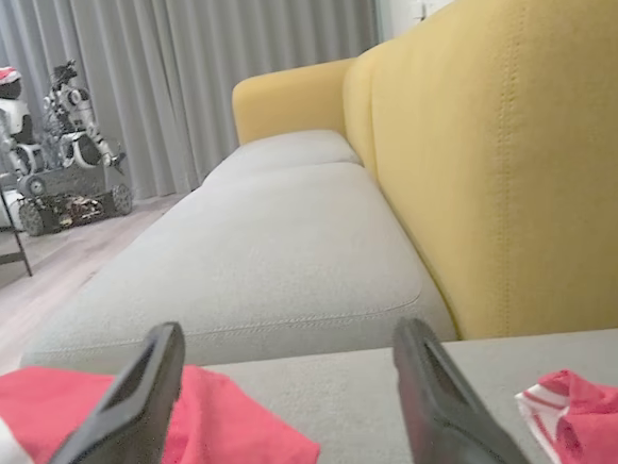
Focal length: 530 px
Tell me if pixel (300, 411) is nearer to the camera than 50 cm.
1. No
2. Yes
2
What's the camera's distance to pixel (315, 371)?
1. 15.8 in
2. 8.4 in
1
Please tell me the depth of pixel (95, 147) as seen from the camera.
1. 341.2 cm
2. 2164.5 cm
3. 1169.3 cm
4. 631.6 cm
1
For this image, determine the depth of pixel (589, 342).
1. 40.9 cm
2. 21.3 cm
1
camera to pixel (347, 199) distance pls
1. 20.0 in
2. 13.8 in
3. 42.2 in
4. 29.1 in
3
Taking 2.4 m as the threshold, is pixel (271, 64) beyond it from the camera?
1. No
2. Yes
2
